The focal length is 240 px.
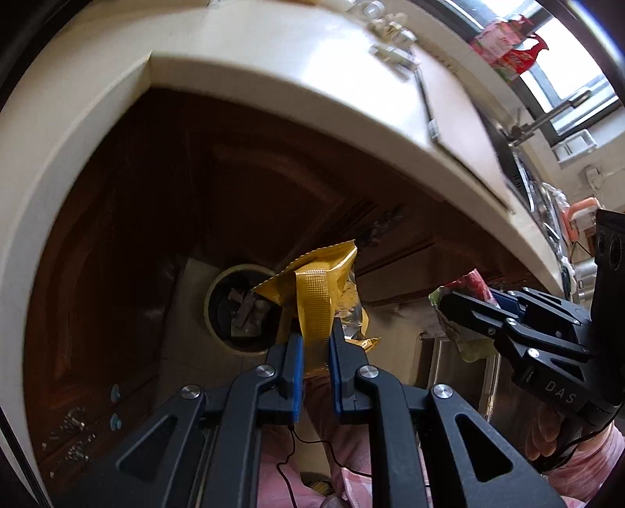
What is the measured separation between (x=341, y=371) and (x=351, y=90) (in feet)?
0.718

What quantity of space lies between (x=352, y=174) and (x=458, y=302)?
0.625 feet

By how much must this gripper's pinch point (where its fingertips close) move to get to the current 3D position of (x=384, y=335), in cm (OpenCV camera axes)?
(31.3, 26.7, 83.2)

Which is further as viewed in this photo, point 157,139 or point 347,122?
point 157,139

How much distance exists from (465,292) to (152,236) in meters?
0.451

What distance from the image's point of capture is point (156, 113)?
18.7 cm

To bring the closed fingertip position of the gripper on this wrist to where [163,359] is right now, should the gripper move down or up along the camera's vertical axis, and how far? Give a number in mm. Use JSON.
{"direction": "down", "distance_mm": 279}

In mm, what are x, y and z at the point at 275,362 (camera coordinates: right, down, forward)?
(-13, 37, 85)

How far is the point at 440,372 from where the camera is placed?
0.916 metres

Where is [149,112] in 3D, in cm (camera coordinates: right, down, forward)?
(-16.9, -15.8, 17.1)

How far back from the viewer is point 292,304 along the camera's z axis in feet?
0.364

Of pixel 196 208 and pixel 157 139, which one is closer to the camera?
pixel 157 139

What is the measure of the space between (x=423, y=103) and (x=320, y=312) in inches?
11.25

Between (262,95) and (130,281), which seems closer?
(262,95)

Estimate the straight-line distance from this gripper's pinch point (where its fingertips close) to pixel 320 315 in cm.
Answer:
3.1

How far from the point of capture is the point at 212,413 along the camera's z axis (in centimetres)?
6.0

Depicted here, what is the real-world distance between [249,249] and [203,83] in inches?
17.85

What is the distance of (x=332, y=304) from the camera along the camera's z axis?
10.4 cm

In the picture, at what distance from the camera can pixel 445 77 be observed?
0.324m

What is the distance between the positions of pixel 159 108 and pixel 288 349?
272 mm

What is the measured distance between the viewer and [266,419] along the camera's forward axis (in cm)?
6.3

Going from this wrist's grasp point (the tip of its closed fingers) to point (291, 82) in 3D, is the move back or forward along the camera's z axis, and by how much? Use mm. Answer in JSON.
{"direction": "forward", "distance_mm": 27}

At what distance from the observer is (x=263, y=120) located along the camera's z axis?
205 millimetres

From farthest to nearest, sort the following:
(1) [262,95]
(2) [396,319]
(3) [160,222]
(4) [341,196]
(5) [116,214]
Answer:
(2) [396,319], (3) [160,222], (4) [341,196], (5) [116,214], (1) [262,95]

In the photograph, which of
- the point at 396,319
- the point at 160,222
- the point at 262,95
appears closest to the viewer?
the point at 262,95

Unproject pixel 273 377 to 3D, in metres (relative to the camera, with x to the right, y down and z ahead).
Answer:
(-0.013, 0.038, 0.075)

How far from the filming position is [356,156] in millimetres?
232
